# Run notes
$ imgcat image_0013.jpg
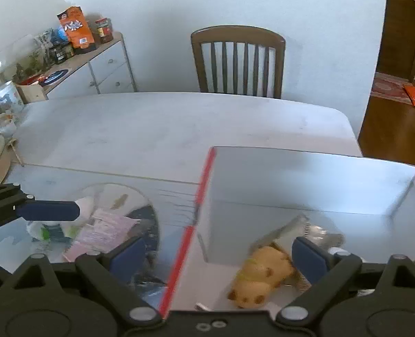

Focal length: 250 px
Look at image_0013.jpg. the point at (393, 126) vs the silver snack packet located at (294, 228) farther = the point at (393, 126)
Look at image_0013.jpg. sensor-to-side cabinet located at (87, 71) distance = 93.2 centimeters
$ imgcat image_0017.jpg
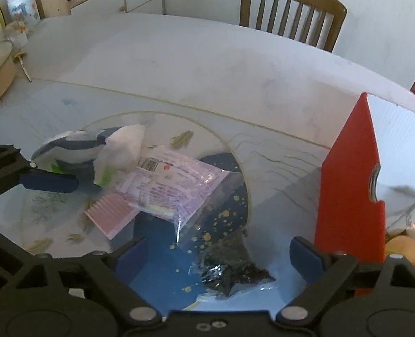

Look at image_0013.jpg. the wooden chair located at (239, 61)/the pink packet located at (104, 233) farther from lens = the wooden chair
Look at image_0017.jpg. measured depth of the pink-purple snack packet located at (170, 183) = 18.8 centimeters
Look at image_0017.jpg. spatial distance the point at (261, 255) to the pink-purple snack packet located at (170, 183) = 9.4 centimeters
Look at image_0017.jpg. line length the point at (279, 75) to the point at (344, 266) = 33.3 centimeters
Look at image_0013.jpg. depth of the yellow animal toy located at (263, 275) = 23.1 centimeters
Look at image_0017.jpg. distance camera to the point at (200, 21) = 46.8 centimeters
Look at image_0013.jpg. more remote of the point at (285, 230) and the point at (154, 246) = the point at (154, 246)
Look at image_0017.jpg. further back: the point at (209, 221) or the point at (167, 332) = the point at (209, 221)
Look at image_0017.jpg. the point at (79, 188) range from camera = 23.1 centimeters
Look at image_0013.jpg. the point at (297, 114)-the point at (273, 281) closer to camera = the point at (273, 281)
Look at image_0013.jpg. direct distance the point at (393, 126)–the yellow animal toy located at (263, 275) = 185.4 centimeters
